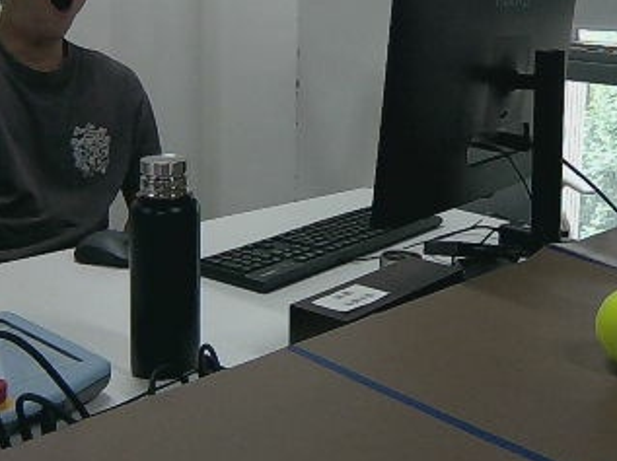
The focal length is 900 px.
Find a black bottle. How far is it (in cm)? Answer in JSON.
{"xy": [164, 209], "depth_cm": 91.0}
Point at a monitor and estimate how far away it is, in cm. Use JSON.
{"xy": [479, 39], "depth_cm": 114.5}
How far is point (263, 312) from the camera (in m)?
1.115
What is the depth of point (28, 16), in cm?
157.0
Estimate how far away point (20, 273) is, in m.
1.225
